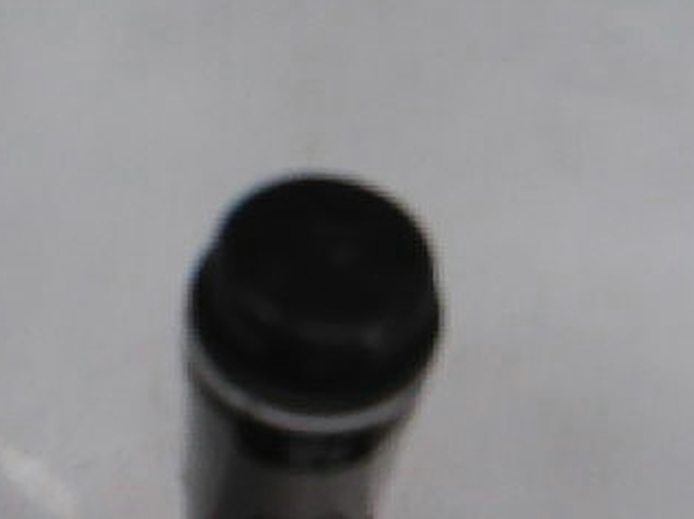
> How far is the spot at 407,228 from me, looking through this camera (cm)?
8.0 cm
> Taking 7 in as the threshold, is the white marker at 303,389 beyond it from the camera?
No
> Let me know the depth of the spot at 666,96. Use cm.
20.6 cm
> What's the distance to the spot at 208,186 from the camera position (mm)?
218 mm
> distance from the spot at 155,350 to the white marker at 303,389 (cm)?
13.4 cm
